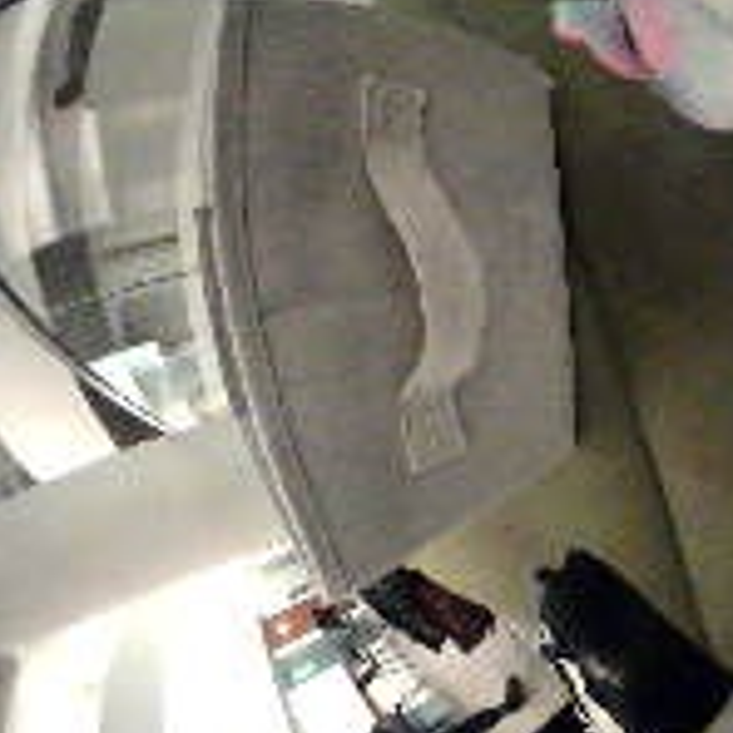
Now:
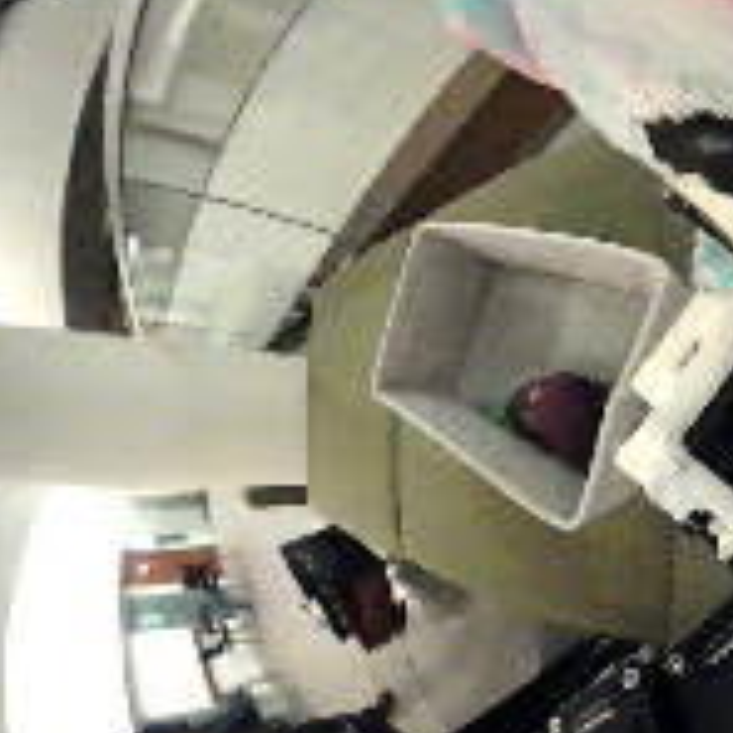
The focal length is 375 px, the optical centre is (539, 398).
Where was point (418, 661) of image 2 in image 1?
[527, 645]
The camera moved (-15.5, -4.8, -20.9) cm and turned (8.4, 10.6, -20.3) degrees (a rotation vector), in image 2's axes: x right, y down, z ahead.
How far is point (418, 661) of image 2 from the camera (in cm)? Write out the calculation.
Match in image 1: (527, 645)
Lens distortion: too large to triangulate
Depth by eye ≈ 140.9 cm
